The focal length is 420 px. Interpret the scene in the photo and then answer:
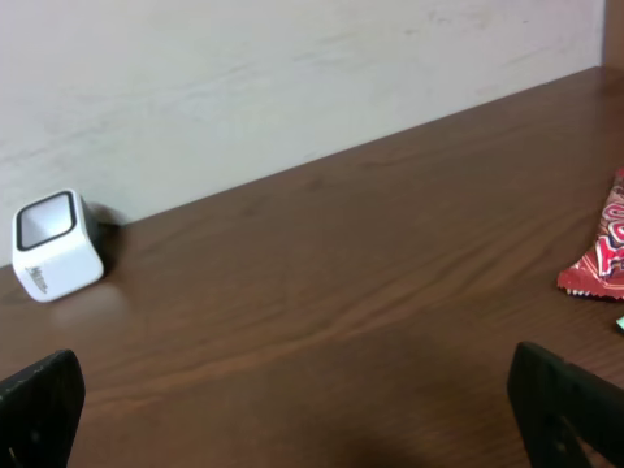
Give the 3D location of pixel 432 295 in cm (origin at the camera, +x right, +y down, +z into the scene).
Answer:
(9.5, 4.9, 34.0)

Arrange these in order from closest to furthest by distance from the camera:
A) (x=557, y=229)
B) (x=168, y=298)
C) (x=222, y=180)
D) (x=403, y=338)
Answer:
(x=403, y=338) < (x=557, y=229) < (x=168, y=298) < (x=222, y=180)

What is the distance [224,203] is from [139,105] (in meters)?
0.168

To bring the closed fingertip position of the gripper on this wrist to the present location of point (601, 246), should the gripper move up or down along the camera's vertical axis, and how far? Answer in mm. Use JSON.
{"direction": "up", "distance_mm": 26}

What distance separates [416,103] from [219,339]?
44.6 centimetres

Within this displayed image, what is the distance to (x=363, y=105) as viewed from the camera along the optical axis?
0.603 metres

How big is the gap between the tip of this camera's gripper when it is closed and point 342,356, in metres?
0.226

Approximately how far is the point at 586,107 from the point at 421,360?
0.438 meters

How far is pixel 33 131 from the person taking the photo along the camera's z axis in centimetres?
52.4

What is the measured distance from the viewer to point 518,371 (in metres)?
0.095

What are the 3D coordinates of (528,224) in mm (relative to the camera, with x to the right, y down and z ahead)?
(191, -9, 383)

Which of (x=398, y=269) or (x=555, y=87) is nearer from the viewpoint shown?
(x=398, y=269)

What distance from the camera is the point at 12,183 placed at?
55.1cm

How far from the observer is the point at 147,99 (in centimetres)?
53.6

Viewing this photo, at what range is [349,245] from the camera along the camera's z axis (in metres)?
0.426

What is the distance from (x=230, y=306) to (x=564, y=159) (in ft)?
1.235

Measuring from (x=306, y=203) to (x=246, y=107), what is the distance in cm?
16.4

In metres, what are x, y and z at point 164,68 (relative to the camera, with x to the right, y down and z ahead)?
(-0.188, -0.210, 0.522)

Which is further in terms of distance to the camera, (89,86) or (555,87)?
(555,87)

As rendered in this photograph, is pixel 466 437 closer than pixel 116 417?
Yes

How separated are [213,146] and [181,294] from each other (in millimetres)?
243

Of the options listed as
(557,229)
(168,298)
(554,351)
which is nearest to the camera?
(554,351)

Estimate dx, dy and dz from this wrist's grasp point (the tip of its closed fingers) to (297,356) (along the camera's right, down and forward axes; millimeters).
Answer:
(-7, 59, 228)

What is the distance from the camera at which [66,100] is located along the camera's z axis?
516mm

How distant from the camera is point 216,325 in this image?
376 millimetres

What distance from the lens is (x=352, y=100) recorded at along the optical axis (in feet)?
1.955

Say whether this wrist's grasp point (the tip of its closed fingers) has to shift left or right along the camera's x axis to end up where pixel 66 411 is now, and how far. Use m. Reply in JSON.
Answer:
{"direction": "left", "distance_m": 0.045}
